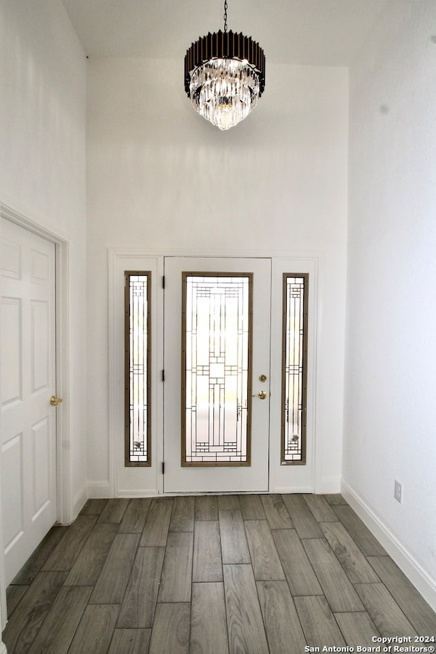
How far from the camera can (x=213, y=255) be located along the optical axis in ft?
9.93

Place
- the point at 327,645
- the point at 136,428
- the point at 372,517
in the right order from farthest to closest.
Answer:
the point at 136,428
the point at 372,517
the point at 327,645

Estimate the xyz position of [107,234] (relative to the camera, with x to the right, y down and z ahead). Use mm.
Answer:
(-909, -763, 3016)

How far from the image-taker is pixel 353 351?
2.97m

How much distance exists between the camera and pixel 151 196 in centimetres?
301

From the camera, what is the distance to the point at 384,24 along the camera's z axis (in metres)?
2.51

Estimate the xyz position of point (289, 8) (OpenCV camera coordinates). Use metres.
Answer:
(0.49, -2.19, 2.51)

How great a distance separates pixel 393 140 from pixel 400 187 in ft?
1.18

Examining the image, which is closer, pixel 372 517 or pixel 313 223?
pixel 372 517

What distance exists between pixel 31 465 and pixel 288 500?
1.99 meters

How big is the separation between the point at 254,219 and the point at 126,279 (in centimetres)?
118

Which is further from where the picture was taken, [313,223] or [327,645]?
[313,223]

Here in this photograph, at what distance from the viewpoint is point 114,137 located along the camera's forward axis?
299cm

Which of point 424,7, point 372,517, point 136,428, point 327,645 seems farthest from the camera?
point 136,428

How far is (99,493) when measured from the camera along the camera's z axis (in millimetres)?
3057

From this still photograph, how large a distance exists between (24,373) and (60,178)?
4.40 ft

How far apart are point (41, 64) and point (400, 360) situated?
2.85m

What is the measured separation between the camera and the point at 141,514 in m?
2.82

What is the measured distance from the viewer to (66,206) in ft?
8.54

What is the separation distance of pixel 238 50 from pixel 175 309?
178 cm

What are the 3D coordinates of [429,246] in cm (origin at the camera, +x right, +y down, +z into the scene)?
(117, -44, 202)

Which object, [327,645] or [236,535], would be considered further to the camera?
[236,535]

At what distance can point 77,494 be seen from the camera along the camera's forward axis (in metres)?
2.82
